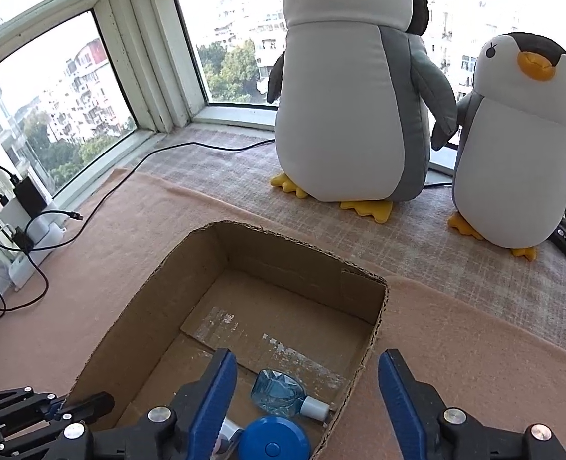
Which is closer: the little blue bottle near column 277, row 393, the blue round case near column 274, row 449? the blue round case
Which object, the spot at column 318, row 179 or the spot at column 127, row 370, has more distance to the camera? the spot at column 318, row 179
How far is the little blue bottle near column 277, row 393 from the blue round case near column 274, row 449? ~4.0 centimeters
